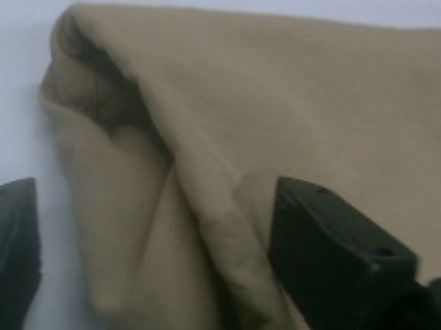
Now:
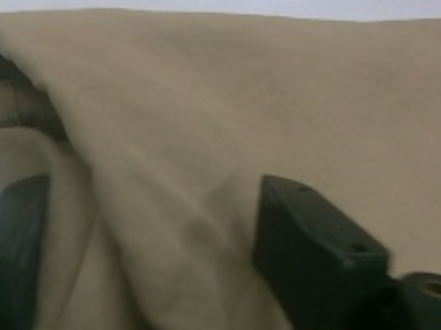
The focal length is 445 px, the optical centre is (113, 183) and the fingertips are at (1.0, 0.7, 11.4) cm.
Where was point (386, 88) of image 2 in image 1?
[422, 88]
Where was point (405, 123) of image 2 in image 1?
[437, 120]
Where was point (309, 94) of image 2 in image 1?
[354, 90]
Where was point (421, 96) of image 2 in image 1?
out of view
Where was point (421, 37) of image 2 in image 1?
out of view
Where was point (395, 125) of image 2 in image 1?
[428, 121]
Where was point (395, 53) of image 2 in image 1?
[431, 57]
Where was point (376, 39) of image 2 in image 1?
[415, 43]
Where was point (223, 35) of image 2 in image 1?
[282, 33]
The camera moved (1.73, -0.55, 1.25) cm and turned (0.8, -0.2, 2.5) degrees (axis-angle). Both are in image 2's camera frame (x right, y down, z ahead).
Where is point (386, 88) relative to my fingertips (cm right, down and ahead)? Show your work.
In image 1: (422, 88)
Lens distortion: small
Without the rotation = (422, 88) rotated by (-0.8, 0.2, -2.5) degrees = (419, 81)
Disparity in x = 419 − 386 = 33 px
Pixels from centre = 419 − 113 = 306 px
Depth = (focal length × move right − pixels from centre × move ahead) ÷ disparity = (445 × 1.73 − 306 × 1.25) ÷ 33 = (769.85 − 382.5) ÷ 33 = 387.35 ÷ 33 = 11.7 cm
Right of the camera = (x − centre x) × depth ÷ focal length = (386 − 113) × 11.7 ÷ 445 = 7.2 cm
Down from the camera = (y − centre y) × depth ÷ focal length = (88 − 183) × 11.7 ÷ 445 = -2.5 cm
Offset = (right, down, depth) − fingertips = (7.2, -2.5, 11.7) − (1.0, 0.7, 11.4) = (6.2, -3.2, 0.3) cm
If I closed now, would that point be between the fingertips? no
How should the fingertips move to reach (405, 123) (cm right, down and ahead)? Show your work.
In image 1: (437, 120)
Lens distortion: small
Without the rotation = (437, 120) rotated by (-0.8, 0.2, -2.5) degrees = (436, 112)
Disparity in x = 436 − 405 = 31 px
Pixels from centre = 436 − 113 = 323 px
Depth = (focal length × move right − pixels from centre × move ahead) ÷ disparity = (445 × 1.73 − 323 × 1.25) ÷ 31 = (769.85 − 403.75) ÷ 31 = 366.1 ÷ 31 = 11.8 cm
Right of the camera = (x − centre x) × depth ÷ focal length = (405 − 113) × 11.8 ÷ 445 = 7.7 cm
Down from the camera = (y − centre y) × depth ÷ focal length = (123 − 183) × 11.8 ÷ 445 = -1.6 cm
Offset = (right, down, depth) − fingertips = (7.7, -1.6, 11.8) − (1.0, 0.7, 11.4) = (6.7, -2.3, 0.4) cm
If I closed now, would that point be between the fingertips? no
